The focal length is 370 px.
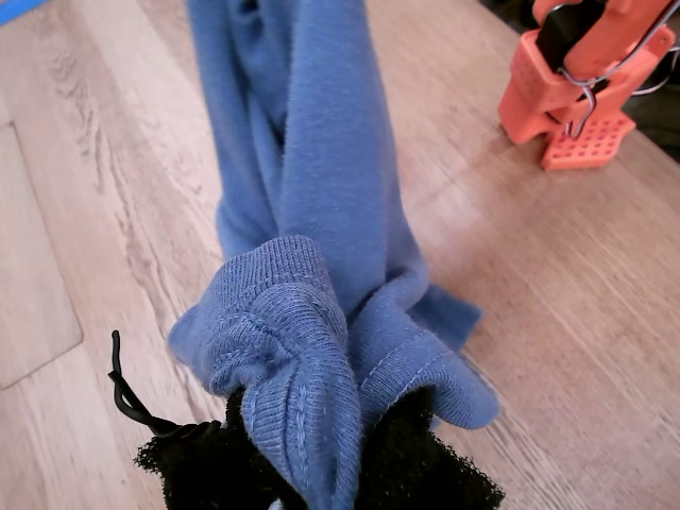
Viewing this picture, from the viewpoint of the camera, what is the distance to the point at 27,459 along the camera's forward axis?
296 mm

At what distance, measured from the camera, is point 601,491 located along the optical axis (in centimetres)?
25.1

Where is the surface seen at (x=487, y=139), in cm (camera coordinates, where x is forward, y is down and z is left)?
(35.8, -10.8, -13.9)

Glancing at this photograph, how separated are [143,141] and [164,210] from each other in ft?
0.307

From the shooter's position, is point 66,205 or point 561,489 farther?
point 66,205

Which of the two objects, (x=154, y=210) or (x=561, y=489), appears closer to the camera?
(x=561, y=489)

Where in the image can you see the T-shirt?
[309, 159]

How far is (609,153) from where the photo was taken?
323 mm

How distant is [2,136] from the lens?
43.2 cm

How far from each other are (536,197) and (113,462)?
1.356ft

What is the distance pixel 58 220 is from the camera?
1.238ft

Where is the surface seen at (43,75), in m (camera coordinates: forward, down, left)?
(0.460, -0.219, 0.376)

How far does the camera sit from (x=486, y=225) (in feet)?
1.073

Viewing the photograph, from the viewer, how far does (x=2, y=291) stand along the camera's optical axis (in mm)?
355

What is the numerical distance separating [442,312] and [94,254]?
0.329 metres

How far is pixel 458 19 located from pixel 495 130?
0.500 feet

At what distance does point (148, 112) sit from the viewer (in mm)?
414
